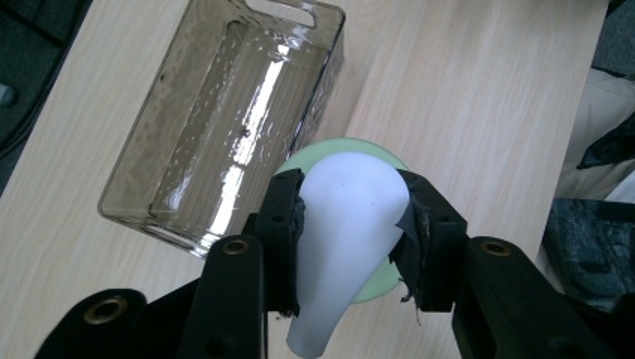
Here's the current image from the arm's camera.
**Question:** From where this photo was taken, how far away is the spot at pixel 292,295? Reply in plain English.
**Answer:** I'd estimate 8.1 centimeters.

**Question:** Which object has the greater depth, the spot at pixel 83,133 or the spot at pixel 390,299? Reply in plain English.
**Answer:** The spot at pixel 83,133.

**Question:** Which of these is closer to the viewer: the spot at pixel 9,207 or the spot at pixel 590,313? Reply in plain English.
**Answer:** It's the spot at pixel 590,313.

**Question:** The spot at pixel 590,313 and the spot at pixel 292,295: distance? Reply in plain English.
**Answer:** The distance is about 6.1 centimeters.

